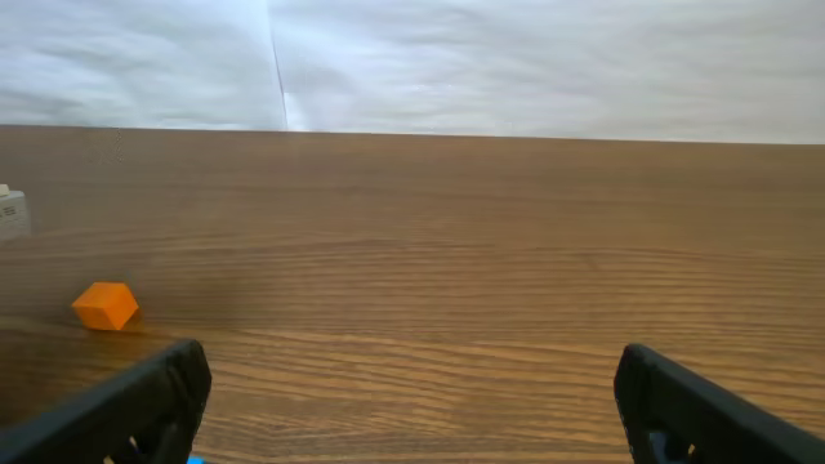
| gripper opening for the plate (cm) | Not in frame. |
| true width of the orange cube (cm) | 4.2 |
